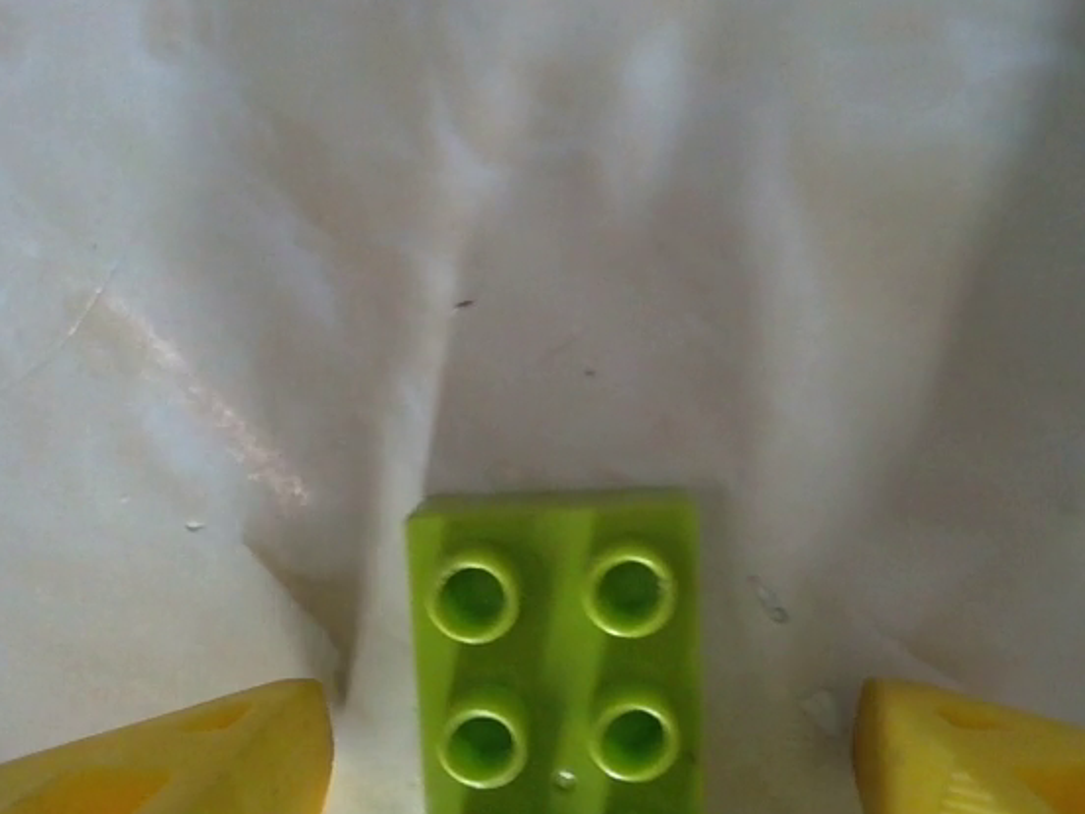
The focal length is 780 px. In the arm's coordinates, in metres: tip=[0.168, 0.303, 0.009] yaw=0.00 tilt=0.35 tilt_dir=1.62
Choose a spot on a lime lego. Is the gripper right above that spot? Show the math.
Lime lego: at (561, 695)
Where the gripper would land: (595, 719)
Gap right in the picture ~ -0.004 m
Gap up in the picture ~ 0.008 m
Picture right, in the arm's axes = (cos(yaw), sin(yaw)) = (cos(0.00), sin(0.00)) = (1.000, 0.000)
Picture up, in the arm's axes = (-sin(yaw), cos(yaw)) = (0.000, 1.000)
Move = gap right * picture right + gap up * picture up = -0.004 * (1.000, 0.000) + 0.008 * (0.000, 1.000) = (-0.004, 0.008) m
New position = tip + move = (0.168, 0.303) + (-0.004, 0.008) = (0.164, 0.311) m
Distance to move = sqrt((-0.004)**2 + 0.008**2) = 0.009 m
Lined up (within 0.02 m)? 0.009 < 0.02, so yes
